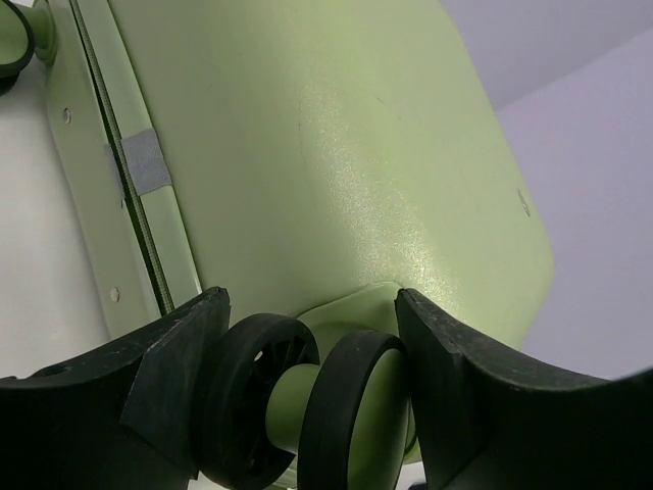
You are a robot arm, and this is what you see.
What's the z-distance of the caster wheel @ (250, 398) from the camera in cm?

approximately 11.3 cm

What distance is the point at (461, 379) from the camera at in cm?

approximately 7.7 cm

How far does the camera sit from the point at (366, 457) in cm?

approximately 10.0 cm

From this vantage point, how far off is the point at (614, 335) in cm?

approximately 71.3 cm

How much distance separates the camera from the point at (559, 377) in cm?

approximately 6.5 cm

